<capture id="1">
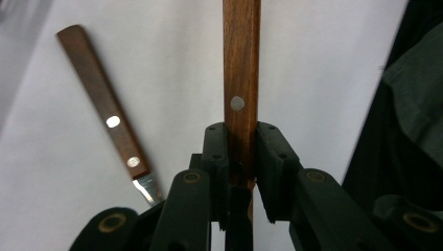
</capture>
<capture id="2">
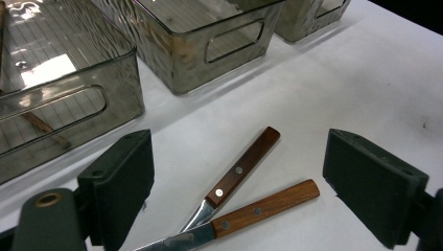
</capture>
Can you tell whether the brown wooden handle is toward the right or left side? right
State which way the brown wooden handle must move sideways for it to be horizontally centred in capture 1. right
